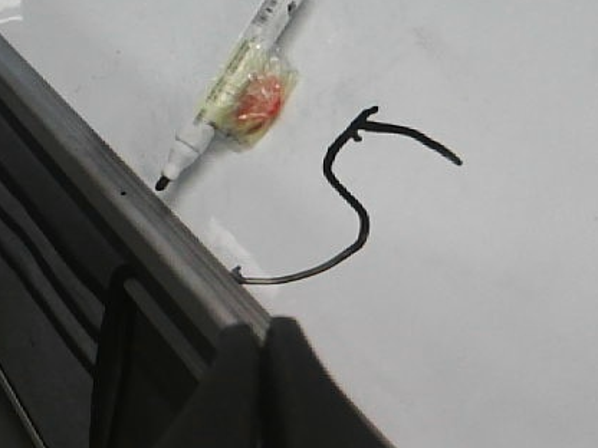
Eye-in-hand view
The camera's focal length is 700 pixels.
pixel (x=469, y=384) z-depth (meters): 0.26
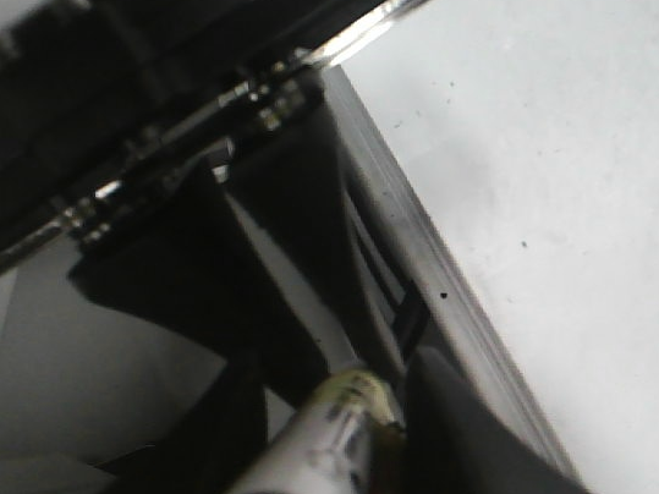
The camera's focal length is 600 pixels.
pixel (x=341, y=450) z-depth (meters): 0.08
